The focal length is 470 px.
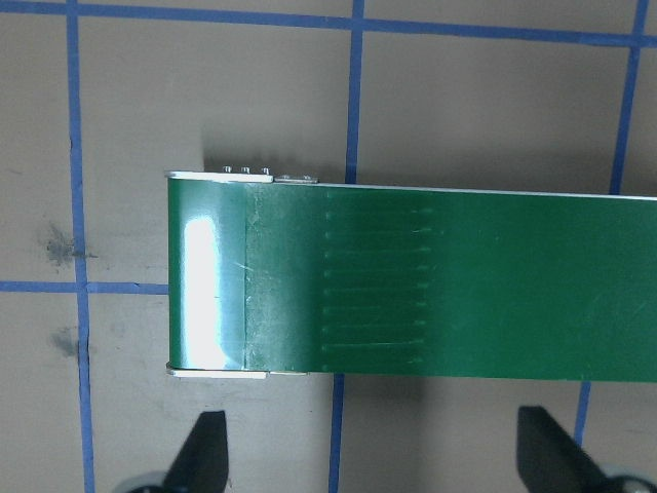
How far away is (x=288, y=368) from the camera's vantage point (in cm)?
37.4

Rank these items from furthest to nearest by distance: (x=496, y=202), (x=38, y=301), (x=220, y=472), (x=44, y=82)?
(x=38, y=301) → (x=44, y=82) → (x=496, y=202) → (x=220, y=472)

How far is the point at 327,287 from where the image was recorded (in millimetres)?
368

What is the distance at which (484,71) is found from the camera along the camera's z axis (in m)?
0.414

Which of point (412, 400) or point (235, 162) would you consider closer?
point (235, 162)

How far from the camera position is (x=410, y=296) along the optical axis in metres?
0.371

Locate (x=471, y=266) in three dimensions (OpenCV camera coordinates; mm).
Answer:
(107, 18, 369)

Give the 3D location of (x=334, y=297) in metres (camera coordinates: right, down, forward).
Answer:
(0.000, 0.042, 0.369)

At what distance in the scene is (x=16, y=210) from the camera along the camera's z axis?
16.60 inches

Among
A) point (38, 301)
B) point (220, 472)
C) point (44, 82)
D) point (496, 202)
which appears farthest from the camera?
point (38, 301)

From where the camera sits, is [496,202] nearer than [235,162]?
Yes

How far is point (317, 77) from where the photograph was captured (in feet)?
1.350

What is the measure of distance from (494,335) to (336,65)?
261 mm

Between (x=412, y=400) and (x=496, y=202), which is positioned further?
(x=412, y=400)

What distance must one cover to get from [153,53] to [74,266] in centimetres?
20.2

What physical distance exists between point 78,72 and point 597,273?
1.512 ft

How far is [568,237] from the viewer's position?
369 millimetres

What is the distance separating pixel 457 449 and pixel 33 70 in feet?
1.710

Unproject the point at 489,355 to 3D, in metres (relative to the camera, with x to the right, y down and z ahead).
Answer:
(0.123, 0.089, 0.378)

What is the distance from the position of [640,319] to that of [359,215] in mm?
242

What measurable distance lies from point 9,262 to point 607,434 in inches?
23.38

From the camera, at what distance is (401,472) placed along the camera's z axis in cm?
47.1

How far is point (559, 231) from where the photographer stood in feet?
1.207
